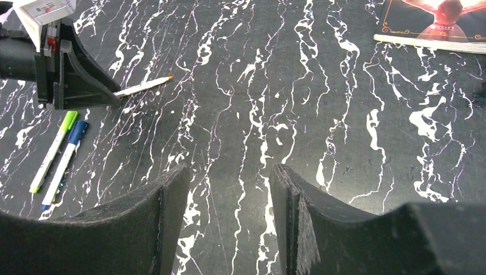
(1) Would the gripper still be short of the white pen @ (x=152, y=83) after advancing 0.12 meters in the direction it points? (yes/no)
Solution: yes
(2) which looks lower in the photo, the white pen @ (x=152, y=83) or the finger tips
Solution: the finger tips
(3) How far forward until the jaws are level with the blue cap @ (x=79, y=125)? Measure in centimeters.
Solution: 18.9 centimeters
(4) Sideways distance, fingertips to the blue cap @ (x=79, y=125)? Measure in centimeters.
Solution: left 24.7 centimeters
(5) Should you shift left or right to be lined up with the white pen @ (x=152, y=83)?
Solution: left
